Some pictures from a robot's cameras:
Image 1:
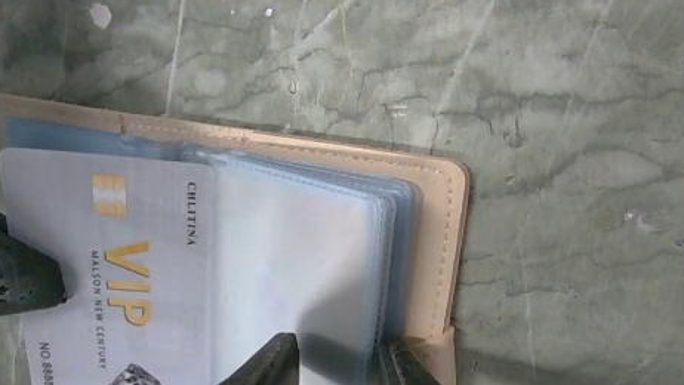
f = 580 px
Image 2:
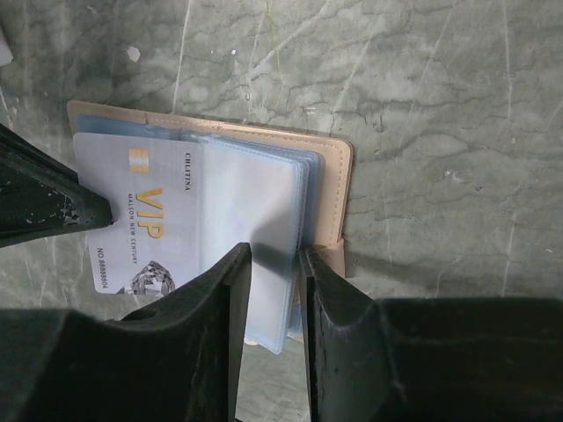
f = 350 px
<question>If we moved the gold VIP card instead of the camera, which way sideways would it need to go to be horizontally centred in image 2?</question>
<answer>right</answer>
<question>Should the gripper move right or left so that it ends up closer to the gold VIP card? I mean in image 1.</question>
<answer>left</answer>
